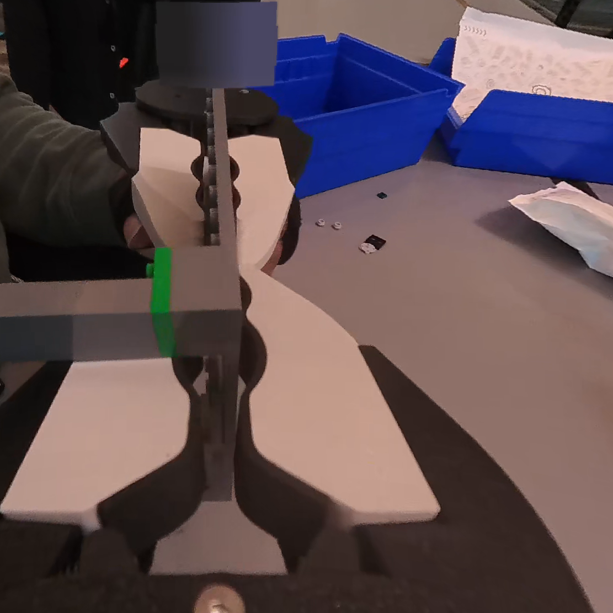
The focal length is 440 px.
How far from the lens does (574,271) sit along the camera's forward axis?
0.51 metres

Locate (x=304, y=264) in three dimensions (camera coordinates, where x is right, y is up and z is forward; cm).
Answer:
(-0.8, 3.9, 43.0)

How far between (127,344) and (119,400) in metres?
0.01

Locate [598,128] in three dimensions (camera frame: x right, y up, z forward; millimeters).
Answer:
(332, 211, 606)

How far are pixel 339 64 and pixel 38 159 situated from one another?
0.49 m

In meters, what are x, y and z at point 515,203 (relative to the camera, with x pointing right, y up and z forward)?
(0.205, 0.105, 0.510)

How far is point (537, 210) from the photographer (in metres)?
0.50

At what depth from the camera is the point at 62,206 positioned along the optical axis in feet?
1.04

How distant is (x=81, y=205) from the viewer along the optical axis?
1.038 feet

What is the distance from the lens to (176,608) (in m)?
0.05

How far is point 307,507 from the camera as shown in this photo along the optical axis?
2.66 inches

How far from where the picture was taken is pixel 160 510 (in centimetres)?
6.7

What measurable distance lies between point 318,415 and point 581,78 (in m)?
0.82

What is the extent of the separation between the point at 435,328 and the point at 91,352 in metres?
0.35

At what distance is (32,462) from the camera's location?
63mm

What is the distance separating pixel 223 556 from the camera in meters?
0.24
